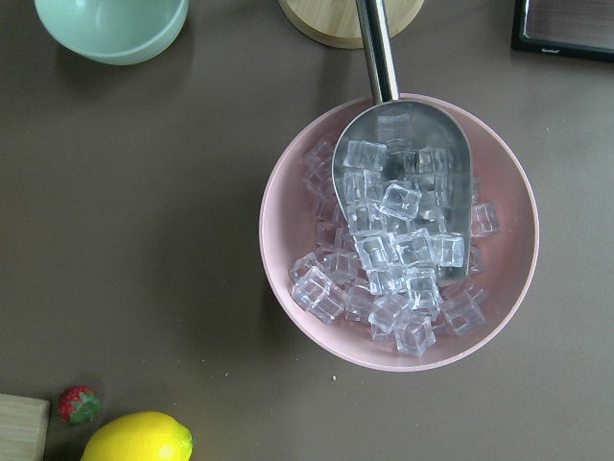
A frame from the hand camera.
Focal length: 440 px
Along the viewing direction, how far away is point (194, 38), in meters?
Somewhere near 0.435 meters.
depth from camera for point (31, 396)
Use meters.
That's 0.406 meters.
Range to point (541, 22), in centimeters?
Its depth is about 41.7 centimeters.
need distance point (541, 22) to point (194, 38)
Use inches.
Looks like 13.1 inches.
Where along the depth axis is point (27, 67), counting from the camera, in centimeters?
Its depth is about 43.6 centimeters.
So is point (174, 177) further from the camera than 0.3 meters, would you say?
yes
